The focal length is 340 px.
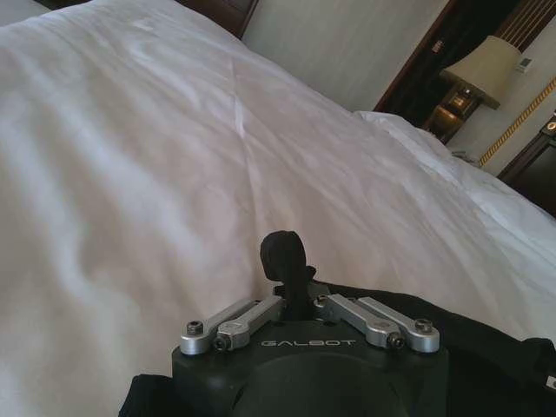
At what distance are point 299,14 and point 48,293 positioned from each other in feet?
10.900

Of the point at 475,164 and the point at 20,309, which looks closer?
the point at 20,309

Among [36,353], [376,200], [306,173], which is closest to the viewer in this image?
[36,353]

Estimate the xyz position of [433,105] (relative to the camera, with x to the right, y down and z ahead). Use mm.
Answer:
(1522, -1076, 3404)

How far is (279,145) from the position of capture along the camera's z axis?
1.619ft

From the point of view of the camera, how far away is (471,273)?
1.725 feet

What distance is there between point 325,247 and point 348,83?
133.64 inches

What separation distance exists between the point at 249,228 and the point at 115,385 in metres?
0.154

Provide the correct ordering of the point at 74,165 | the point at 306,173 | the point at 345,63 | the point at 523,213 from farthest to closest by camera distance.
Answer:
the point at 345,63 → the point at 523,213 → the point at 306,173 → the point at 74,165

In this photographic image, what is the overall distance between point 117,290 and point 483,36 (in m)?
3.850

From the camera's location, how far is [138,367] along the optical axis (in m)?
0.144

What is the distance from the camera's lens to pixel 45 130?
0.253 meters

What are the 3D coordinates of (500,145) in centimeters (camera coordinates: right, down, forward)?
(139.7, -43.0, 215.9)

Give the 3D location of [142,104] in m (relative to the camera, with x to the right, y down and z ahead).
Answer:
(-0.153, -0.120, 0.378)

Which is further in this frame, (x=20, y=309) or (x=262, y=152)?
(x=262, y=152)

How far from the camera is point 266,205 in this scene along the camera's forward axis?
30.8 centimetres

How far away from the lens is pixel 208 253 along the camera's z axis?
0.230 meters

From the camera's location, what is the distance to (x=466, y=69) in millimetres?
2112

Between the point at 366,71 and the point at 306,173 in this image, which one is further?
the point at 366,71

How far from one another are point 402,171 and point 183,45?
0.544 metres

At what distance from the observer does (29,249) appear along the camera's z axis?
16.9 centimetres

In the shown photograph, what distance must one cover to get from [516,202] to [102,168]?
1.159 metres

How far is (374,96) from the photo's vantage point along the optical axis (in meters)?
3.502
